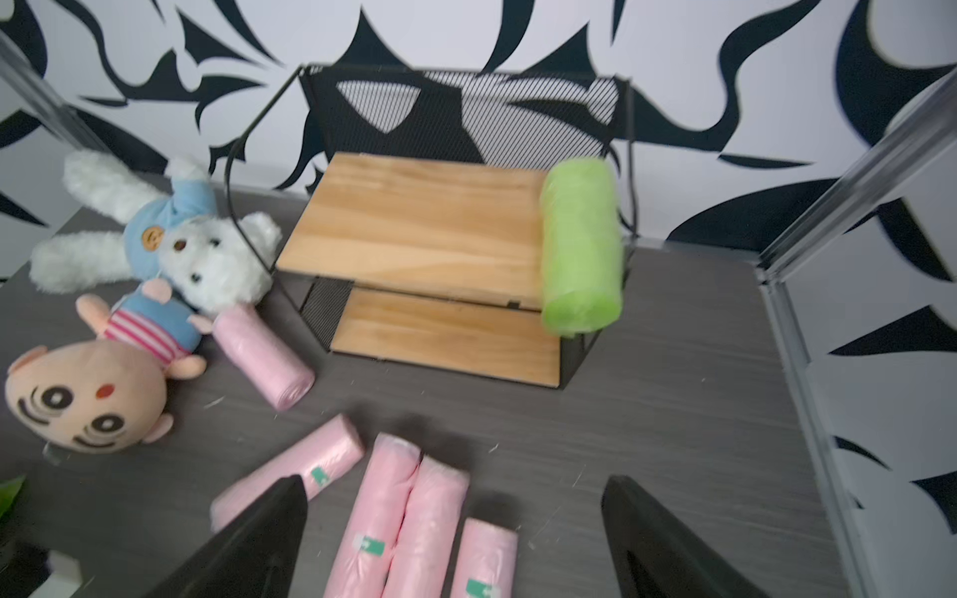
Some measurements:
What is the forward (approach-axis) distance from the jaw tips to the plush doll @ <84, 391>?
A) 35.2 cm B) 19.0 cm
B
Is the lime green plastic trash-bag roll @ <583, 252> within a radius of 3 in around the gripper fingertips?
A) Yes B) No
B
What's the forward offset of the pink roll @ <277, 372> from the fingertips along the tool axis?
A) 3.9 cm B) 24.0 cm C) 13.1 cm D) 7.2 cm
B
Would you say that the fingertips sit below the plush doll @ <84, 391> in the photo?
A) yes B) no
A
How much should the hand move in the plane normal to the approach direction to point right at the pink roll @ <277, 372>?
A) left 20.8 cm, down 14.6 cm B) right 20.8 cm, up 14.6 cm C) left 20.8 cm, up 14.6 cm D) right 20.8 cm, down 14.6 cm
A
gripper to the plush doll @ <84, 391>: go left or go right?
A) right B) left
B
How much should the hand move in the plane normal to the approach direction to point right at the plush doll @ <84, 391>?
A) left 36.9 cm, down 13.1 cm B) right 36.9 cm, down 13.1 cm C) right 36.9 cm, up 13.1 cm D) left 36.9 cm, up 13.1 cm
A
